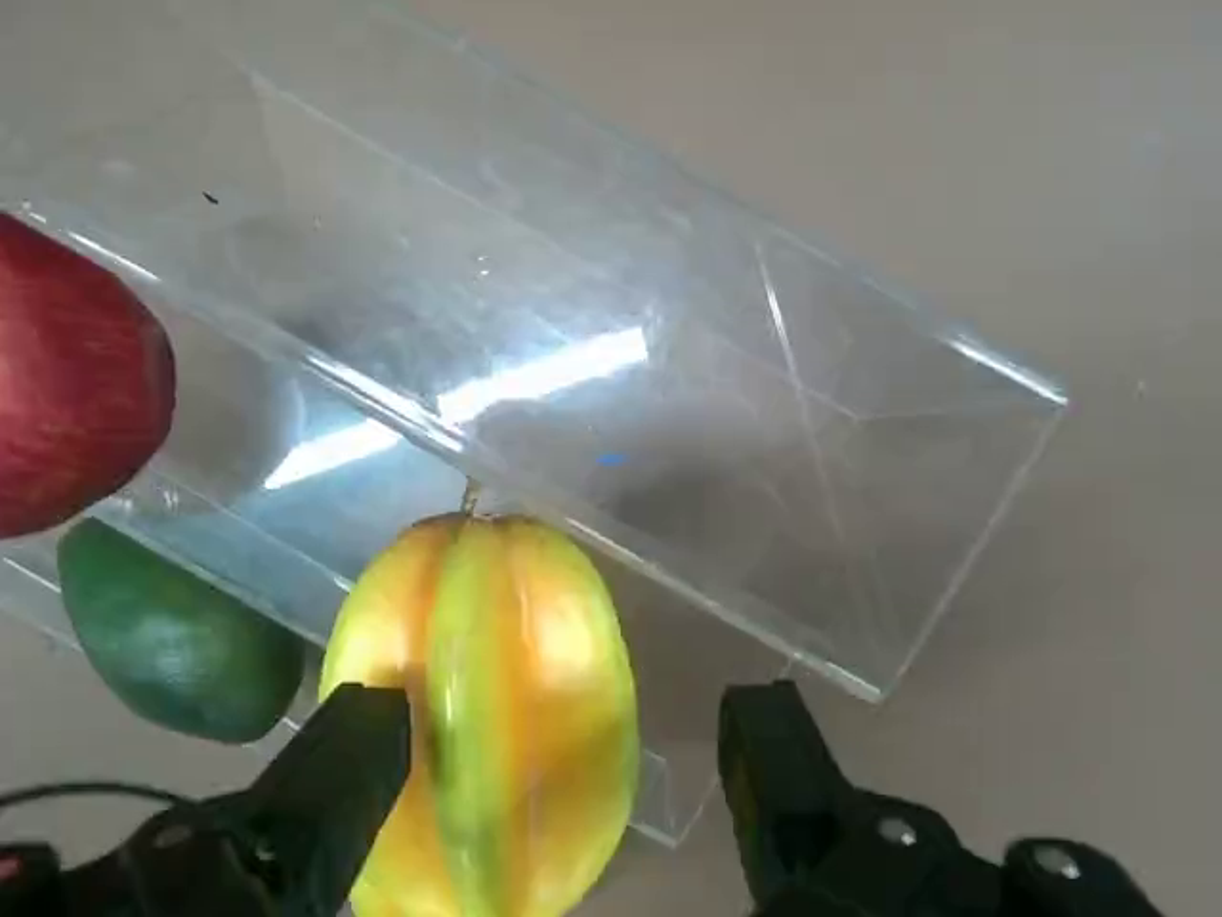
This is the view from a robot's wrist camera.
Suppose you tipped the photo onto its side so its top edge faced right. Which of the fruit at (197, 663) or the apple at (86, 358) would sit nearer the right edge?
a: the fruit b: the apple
b: the apple
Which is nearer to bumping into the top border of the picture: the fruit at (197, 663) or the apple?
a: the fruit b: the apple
b: the apple
